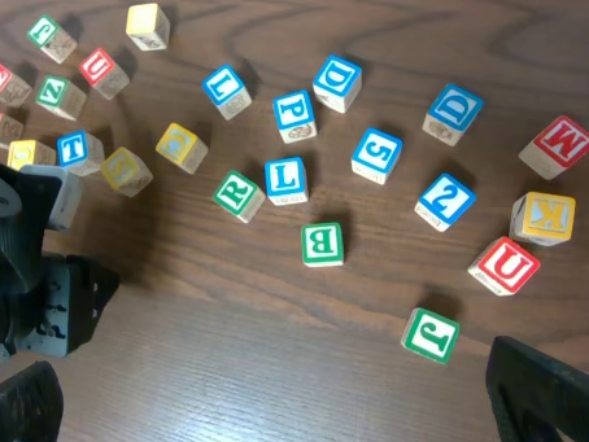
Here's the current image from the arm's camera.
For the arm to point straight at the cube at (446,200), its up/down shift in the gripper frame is 3.6 centimeters down.
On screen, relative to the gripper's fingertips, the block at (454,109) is higher.
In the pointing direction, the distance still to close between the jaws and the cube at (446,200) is 21.8 centimeters.
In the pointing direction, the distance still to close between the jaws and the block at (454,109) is 25.6 centimeters.
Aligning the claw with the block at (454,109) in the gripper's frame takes 14.6 centimeters right and 2.3 centimeters up.
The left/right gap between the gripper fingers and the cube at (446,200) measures 13.6 centimeters right.
